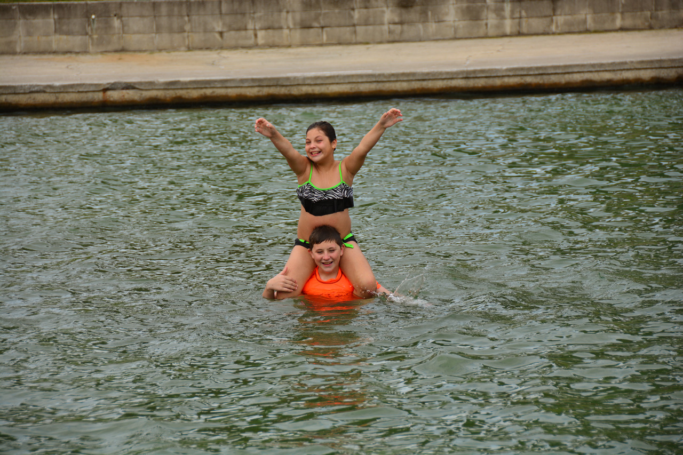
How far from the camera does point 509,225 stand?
682 inches

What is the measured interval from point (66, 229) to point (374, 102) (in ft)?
50.0

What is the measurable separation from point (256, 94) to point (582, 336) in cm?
2233

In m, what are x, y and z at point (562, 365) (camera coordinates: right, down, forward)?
(1.55, 0.97, 10.21)

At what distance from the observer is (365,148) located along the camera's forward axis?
41.6ft

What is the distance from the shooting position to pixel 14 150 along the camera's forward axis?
25750 mm

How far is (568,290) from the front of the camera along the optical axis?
13.1 metres

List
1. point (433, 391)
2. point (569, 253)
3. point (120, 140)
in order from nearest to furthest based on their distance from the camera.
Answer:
point (433, 391) → point (569, 253) → point (120, 140)

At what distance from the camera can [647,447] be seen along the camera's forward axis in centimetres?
808

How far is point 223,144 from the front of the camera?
1043 inches

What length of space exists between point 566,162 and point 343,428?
1396 cm

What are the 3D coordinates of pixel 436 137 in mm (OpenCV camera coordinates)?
(1715, -1624, 26203)

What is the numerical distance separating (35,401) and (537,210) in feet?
31.6

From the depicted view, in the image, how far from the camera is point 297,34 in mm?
42562

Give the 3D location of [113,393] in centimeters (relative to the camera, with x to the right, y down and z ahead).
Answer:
(-154, 113, 985)

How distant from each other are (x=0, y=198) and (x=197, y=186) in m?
2.99

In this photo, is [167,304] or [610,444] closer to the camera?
[610,444]

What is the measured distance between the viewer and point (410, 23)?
42469mm

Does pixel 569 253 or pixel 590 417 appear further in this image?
pixel 569 253

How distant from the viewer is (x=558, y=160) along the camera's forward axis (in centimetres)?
2236

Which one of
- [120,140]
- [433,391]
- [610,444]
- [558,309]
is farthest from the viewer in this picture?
[120,140]

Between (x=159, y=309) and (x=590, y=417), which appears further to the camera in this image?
(x=159, y=309)

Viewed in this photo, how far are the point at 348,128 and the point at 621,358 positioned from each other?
17.8 m
